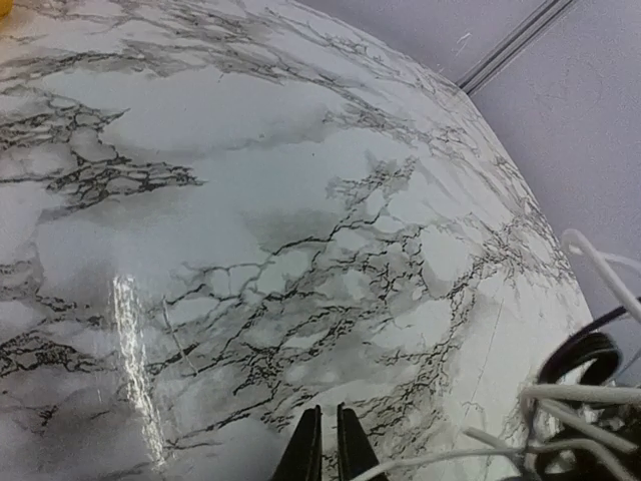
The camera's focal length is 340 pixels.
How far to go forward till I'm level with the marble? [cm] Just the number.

8.4

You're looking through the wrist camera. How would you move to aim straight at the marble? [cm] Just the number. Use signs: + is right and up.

[-3.0, 3.3]

